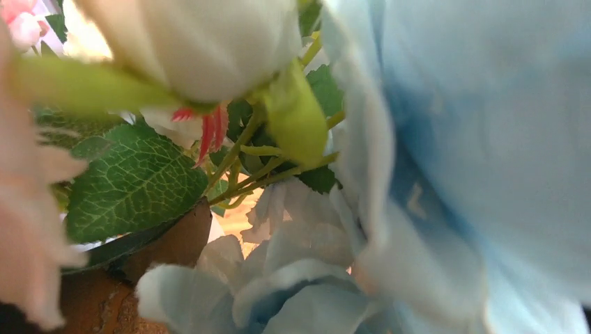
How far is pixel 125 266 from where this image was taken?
7.5 centimetres
